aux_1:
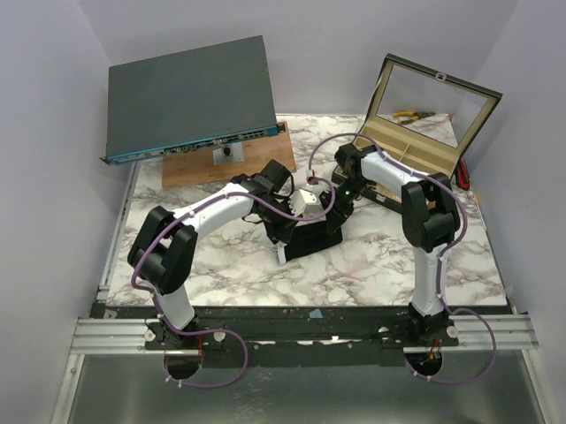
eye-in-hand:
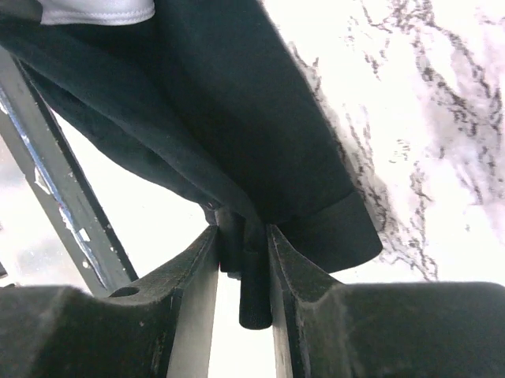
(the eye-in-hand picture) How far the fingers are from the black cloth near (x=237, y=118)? roughly 2.2 inches
